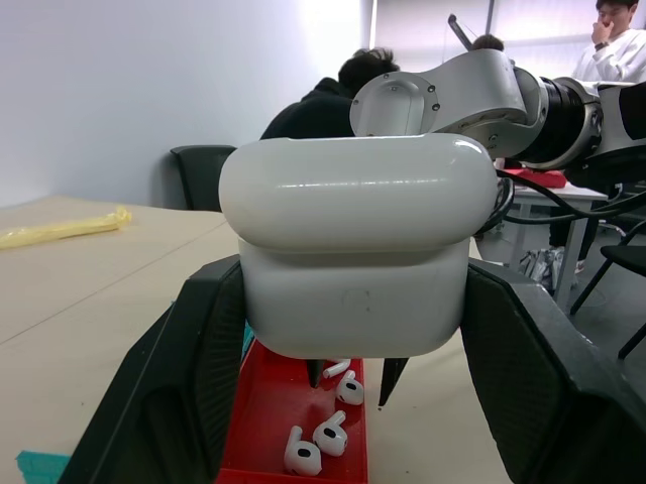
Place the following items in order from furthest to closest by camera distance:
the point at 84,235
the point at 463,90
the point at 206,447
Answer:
1. the point at 84,235
2. the point at 463,90
3. the point at 206,447

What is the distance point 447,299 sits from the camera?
84mm

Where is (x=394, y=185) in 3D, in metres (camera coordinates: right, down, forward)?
(0.013, -0.011, 0.074)

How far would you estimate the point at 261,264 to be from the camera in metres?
0.084

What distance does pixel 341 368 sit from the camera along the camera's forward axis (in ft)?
0.943

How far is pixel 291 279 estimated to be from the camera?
8.4cm

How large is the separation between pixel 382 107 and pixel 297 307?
191mm

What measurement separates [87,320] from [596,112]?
1.530 ft

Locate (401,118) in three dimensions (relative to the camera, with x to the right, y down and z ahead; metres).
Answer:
(0.048, -0.076, 0.241)

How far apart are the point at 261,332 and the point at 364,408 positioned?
19.6 centimetres

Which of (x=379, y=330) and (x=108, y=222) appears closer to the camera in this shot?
(x=379, y=330)

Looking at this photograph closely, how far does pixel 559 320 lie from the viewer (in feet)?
0.215

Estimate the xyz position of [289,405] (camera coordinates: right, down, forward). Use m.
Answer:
(-0.022, 0.109, 0.265)

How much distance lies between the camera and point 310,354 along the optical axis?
0.295 feet

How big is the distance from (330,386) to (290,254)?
0.224 m

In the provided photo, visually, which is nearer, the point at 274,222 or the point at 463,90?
the point at 274,222

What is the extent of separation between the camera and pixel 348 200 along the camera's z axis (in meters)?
0.074

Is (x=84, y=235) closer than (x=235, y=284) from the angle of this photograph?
No

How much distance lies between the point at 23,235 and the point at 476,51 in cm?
64.4

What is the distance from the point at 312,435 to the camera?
24.2 centimetres

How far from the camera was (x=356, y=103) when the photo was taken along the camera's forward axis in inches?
10.13

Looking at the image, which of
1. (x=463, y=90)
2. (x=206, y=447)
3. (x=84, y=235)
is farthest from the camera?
(x=84, y=235)

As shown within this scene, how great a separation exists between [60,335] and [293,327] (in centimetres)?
36.3
